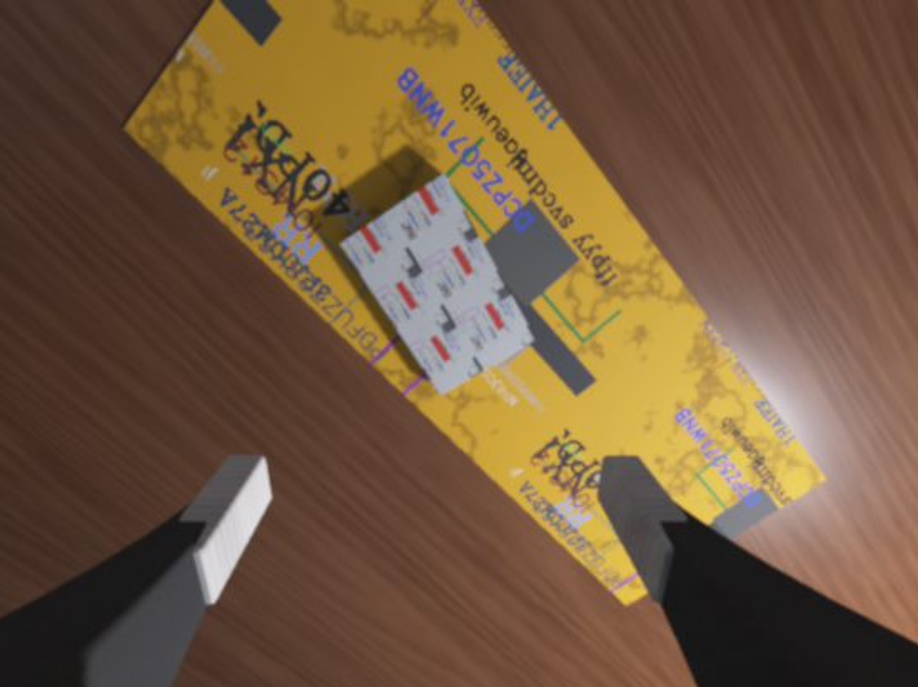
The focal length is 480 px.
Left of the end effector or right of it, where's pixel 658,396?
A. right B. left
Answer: A
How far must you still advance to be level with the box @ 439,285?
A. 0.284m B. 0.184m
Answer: A
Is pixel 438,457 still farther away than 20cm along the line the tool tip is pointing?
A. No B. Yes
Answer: B
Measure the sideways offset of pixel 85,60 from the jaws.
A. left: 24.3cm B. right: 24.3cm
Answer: A
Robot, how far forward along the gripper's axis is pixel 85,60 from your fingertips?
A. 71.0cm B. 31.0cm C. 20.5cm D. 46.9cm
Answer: B
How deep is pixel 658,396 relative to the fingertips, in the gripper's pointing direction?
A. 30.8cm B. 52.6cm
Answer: A
